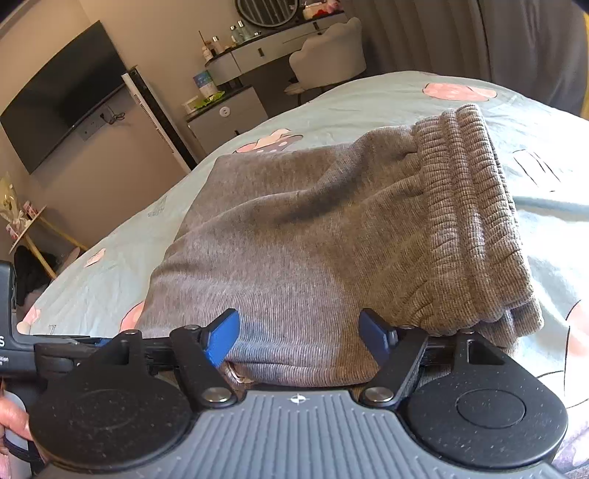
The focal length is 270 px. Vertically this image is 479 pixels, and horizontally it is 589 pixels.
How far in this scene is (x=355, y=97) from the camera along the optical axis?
1.662 ft

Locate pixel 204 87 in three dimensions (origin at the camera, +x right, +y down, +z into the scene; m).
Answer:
(-0.568, -0.952, 1.341)

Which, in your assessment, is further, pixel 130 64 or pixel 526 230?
pixel 130 64

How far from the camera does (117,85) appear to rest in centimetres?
114.3

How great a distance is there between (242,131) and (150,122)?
0.689m

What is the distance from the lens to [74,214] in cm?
142.1

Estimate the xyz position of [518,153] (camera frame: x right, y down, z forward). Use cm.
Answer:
(27.3, -11.7, 24.1)

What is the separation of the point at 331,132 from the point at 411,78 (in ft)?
0.940

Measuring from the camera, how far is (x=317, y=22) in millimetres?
1122

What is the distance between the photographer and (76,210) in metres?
1.414

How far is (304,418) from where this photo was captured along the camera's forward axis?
0.050 m

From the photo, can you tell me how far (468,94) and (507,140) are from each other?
17.5 cm

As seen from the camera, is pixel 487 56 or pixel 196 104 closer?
pixel 487 56

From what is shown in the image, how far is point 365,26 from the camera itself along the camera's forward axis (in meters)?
1.091

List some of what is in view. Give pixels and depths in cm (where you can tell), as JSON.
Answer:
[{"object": "wall-mounted television", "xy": [63, 100]}, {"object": "small light tag", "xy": [236, 374]}, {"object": "ribbed waistband", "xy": [475, 228]}, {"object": "pale chair", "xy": [328, 55], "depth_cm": 104.5}]

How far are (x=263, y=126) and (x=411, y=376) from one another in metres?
0.615

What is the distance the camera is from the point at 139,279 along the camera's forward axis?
0.313m

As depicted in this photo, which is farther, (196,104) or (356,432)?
(196,104)
